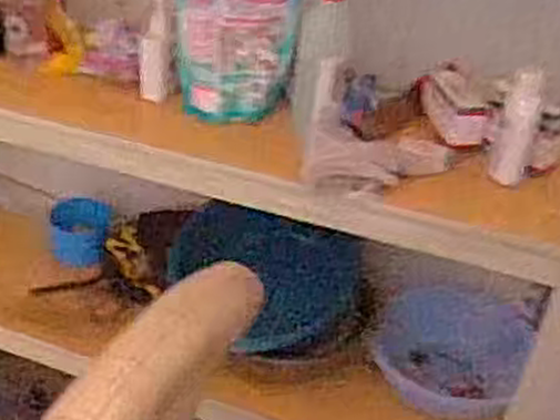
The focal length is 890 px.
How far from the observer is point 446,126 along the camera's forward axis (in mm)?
1111

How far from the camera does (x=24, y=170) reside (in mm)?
1517

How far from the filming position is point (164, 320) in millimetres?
757

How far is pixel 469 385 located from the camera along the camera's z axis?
1203 mm

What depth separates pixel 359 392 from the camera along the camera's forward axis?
4.330 feet

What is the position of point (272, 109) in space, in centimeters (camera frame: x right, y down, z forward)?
(-1.2, -12.5, 112.2)

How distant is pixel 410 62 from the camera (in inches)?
47.87

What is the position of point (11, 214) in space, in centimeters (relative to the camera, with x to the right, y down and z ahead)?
(-47.1, 0.6, 151.8)

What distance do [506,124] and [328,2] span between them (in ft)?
0.81

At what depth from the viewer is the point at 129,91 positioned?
118.0 centimetres

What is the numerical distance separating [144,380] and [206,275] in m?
0.14

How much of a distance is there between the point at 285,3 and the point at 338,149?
183 mm

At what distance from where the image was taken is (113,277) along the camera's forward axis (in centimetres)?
141.2

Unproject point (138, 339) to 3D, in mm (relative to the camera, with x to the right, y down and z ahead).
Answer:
(-118, 108, 731)

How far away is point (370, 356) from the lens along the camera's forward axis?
4.284 ft

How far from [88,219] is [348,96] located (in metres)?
0.53

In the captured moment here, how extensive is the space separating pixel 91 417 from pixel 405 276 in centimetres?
66.9

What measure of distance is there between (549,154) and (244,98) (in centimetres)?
35.8
